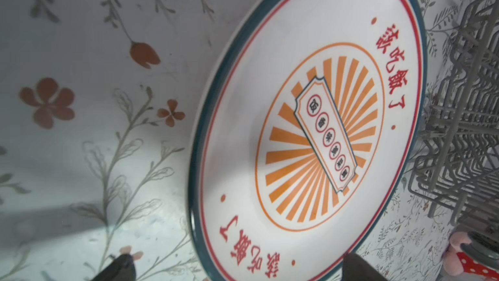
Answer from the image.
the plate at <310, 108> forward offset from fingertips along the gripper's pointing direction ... 5 centimetres
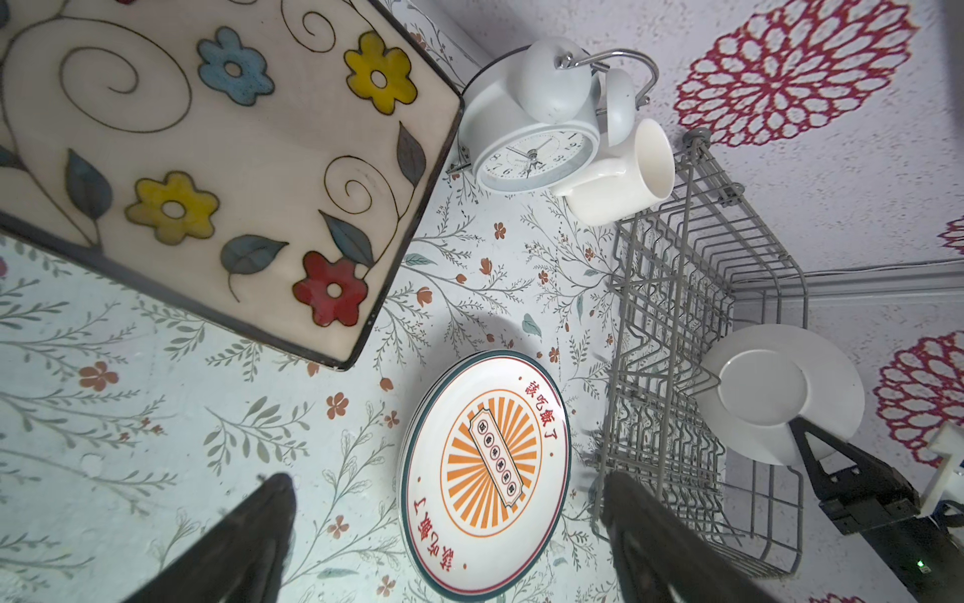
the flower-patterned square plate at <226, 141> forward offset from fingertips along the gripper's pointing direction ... 12 centimetres
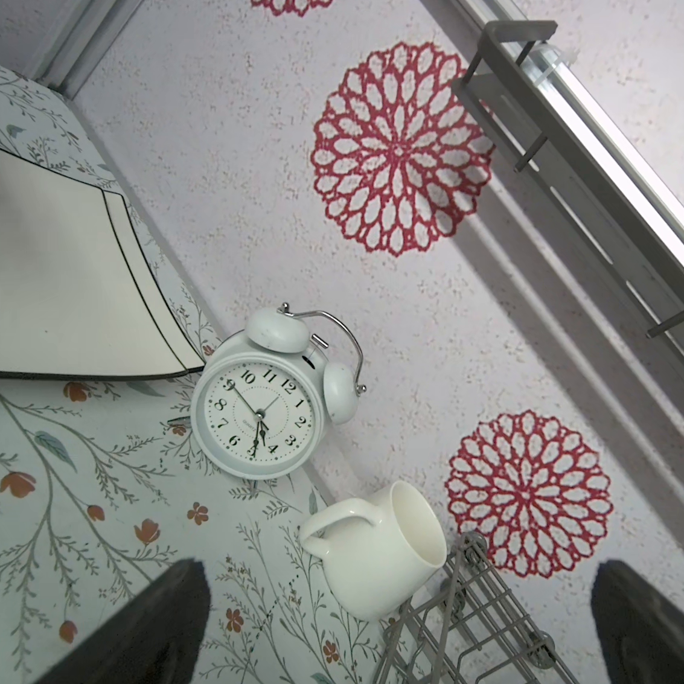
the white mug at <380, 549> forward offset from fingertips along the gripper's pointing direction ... 18 centimetres
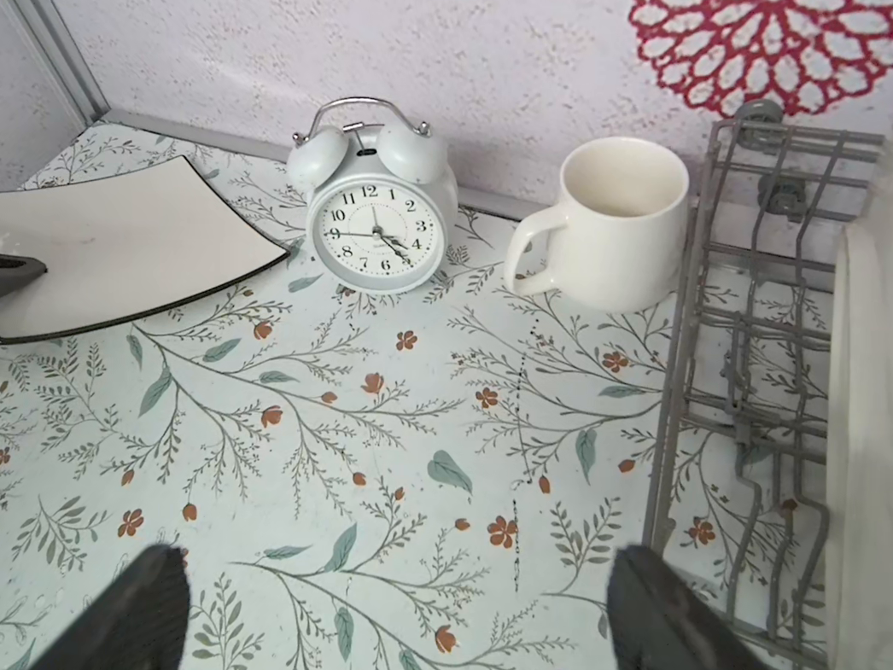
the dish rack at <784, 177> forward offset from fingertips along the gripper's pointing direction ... 33 centimetres
